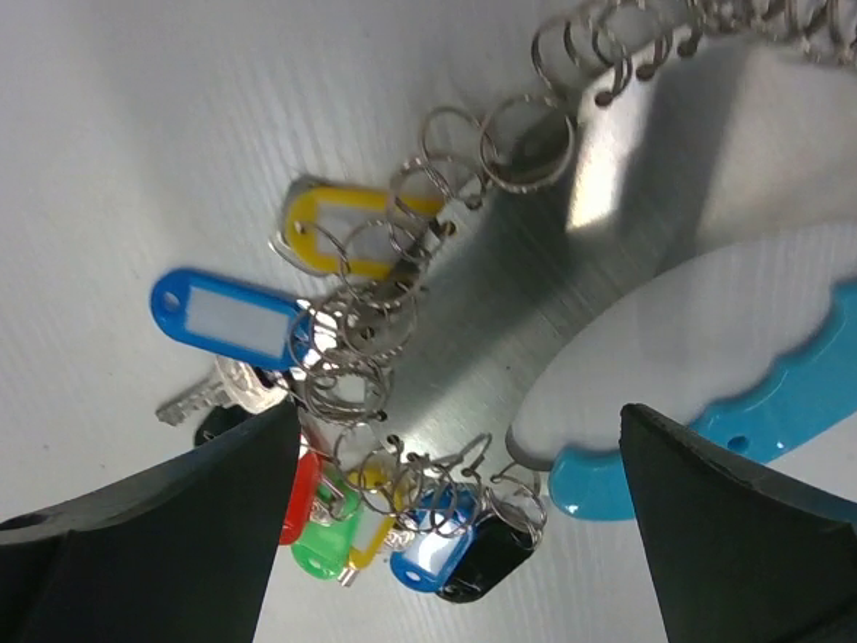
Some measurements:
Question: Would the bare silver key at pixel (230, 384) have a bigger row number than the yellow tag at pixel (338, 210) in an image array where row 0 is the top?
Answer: yes

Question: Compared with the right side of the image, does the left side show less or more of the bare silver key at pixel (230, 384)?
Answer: more

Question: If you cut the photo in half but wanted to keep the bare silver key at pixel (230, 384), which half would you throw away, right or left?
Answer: right

